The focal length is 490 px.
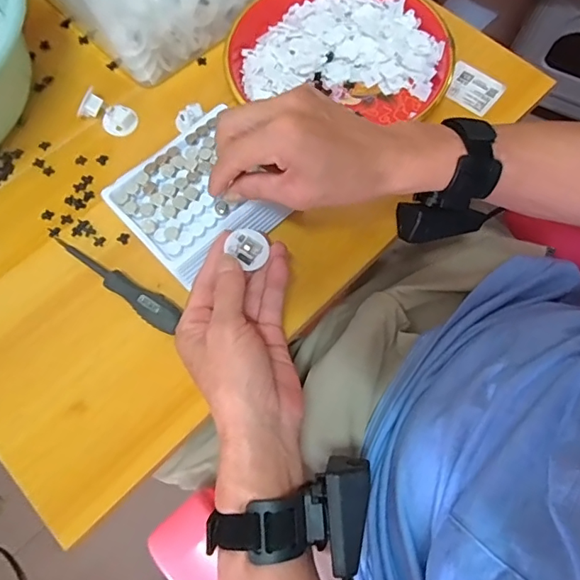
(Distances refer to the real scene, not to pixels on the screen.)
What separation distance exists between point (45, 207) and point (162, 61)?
18.2 cm

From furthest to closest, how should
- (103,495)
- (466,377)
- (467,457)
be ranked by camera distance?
(103,495) → (466,377) → (467,457)

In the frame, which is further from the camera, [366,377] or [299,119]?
[366,377]

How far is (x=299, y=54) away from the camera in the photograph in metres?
0.491

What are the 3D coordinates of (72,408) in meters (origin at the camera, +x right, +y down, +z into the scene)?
(-0.169, 0.093, 0.397)

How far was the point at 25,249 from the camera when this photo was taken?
17.61 inches

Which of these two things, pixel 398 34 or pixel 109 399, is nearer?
pixel 109 399

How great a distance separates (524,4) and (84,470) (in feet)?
4.588

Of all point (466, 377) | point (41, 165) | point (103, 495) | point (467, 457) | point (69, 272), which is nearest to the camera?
point (467, 457)

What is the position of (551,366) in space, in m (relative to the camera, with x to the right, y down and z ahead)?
(0.170, 0.050, 0.305)

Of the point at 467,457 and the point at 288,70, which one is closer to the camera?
the point at 467,457

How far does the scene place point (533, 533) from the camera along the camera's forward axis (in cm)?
24.8

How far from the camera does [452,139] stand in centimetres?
34.7

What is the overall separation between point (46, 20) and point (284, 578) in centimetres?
59.4

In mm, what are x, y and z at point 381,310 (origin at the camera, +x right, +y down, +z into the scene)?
(79, 18, 409)

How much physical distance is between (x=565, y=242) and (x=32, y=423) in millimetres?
495

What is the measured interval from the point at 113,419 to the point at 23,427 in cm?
6.5

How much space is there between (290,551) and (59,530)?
17.7 cm

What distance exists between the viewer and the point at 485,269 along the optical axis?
1.406 feet

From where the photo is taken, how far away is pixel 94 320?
423 mm

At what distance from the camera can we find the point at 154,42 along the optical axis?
47.4cm

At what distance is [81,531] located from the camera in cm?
36.0

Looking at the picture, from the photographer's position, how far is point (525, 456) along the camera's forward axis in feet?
0.917
